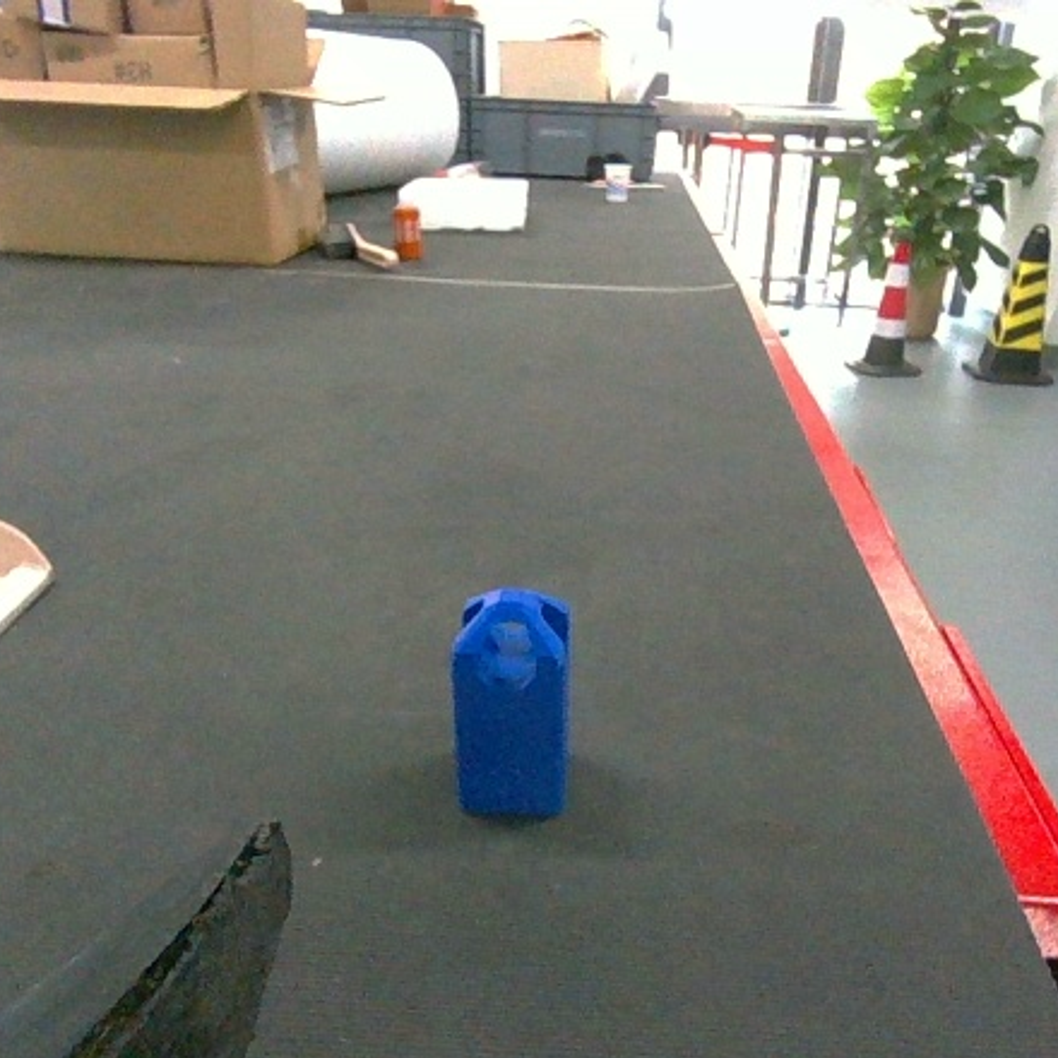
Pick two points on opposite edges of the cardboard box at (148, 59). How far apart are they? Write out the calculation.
Real size ≈ 24.9 cm
Edge pixels: (46, 56), (211, 62)
Size in the image = √((211 - 46)² + (62 - 56)²) = 165 px
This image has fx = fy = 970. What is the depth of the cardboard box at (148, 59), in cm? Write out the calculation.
Depth = focal length × real size / size in the image = 970 × 24.9 / 165 = 146.4 cm
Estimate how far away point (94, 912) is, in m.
0.36
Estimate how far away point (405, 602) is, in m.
0.59
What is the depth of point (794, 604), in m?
0.60
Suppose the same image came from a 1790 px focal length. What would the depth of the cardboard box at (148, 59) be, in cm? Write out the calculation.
Depth = focal length × real size / size in the image = 1790 × 24.9 / 165 = 270.1 cm
